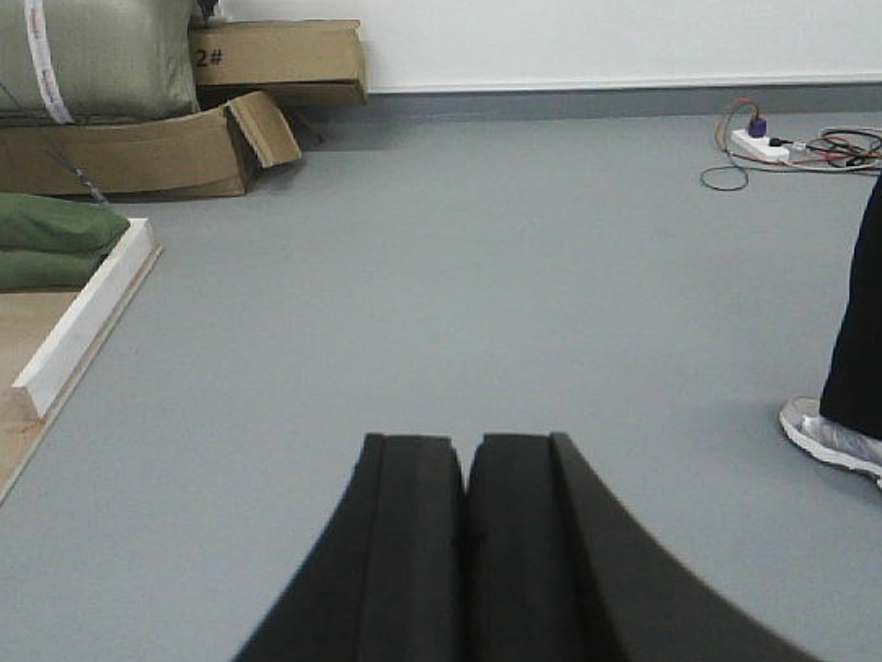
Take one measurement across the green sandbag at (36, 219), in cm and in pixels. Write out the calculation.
Physical size ≈ 12.7 cm
Endpoints: (36, 195), (36, 249)
Size in pixels = 249 - 195 = 54 px
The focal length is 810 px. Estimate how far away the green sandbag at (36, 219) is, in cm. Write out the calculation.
Distance = focal length * physical size / size in pixels = 810 * 12.7 / 54 = 190.5 cm
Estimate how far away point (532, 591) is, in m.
0.097
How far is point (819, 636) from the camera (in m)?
1.095
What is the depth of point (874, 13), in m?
2.591
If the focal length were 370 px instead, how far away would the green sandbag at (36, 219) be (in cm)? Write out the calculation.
Distance = focal length * physical size / size in pixels = 370 * 12.7 / 54 = 87.0 cm
